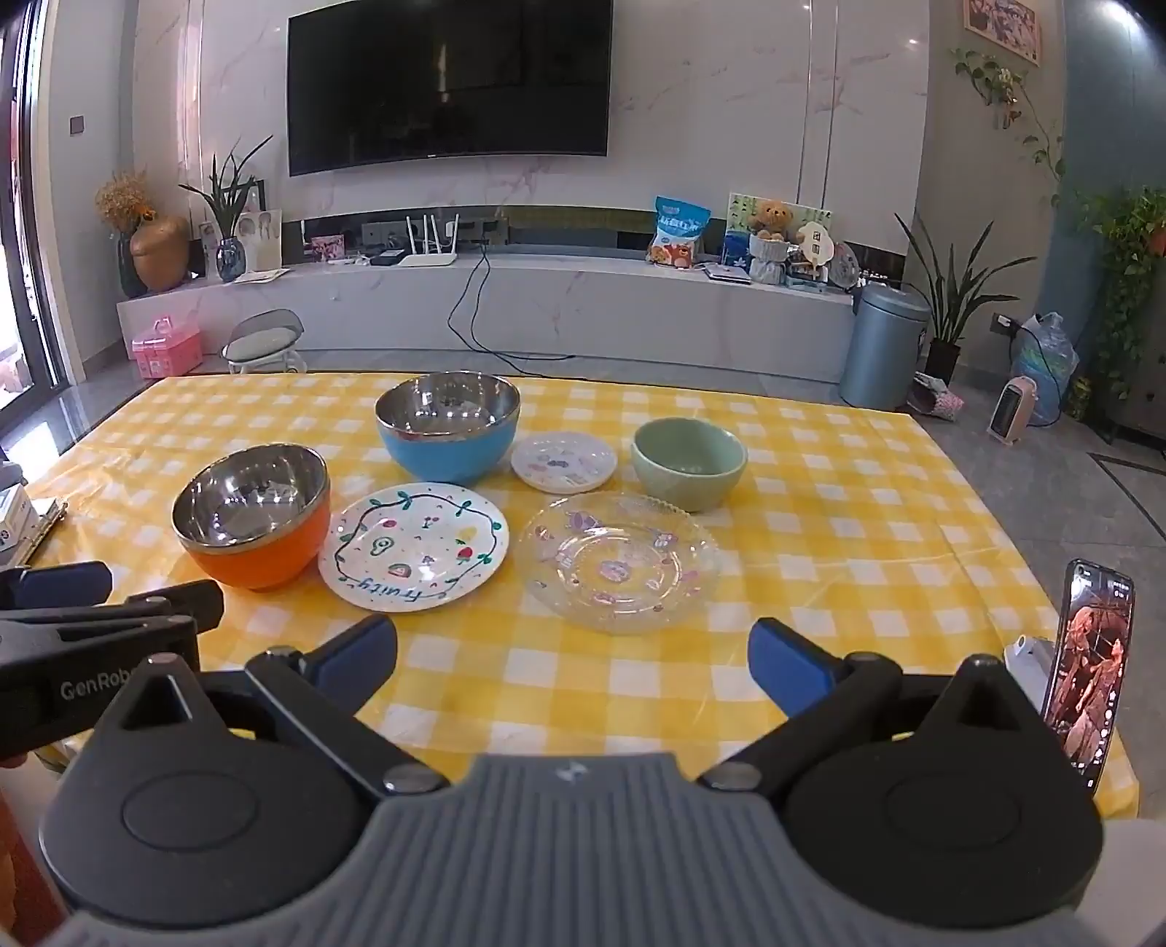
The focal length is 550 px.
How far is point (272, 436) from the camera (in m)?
0.534
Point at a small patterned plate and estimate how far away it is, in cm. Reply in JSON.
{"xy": [621, 564], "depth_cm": 39.3}
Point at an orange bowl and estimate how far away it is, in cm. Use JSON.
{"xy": [253, 517], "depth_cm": 37.7}
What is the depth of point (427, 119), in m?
1.452
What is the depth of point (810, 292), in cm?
158.3
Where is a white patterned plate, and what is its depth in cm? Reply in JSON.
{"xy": [410, 547], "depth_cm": 39.8}
